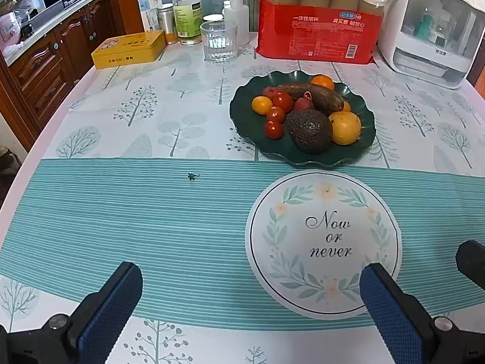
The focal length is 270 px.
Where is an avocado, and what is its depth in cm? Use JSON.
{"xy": [309, 130], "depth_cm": 35.0}
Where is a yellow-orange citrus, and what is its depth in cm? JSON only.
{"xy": [345, 127], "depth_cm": 36.6}
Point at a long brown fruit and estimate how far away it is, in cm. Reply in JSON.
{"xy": [311, 95], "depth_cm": 41.7}
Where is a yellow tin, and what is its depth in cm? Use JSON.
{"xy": [129, 48], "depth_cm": 54.6}
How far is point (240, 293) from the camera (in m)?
0.28
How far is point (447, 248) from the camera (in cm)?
30.0
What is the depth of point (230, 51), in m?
0.56
